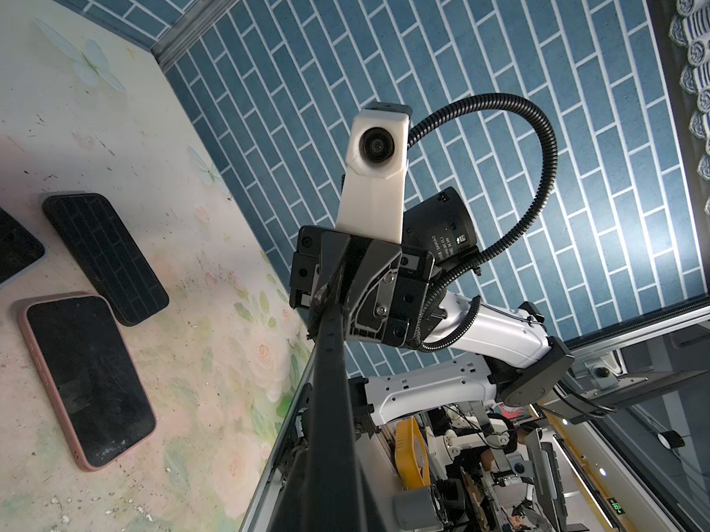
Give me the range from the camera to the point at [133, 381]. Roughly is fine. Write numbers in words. twenty-eight centimetres
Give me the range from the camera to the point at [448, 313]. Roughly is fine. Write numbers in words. thirty-five centimetres
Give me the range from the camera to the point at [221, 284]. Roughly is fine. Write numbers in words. fifty centimetres
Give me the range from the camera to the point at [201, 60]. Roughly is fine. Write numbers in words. sixty-nine centimetres
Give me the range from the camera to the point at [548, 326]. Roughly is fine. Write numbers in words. seventy-seven centimetres
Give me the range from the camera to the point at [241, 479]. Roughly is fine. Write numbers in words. thirty-six centimetres
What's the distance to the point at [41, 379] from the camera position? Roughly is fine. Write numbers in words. twenty-two centimetres
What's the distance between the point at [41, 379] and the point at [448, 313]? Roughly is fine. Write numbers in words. thirty-nine centimetres
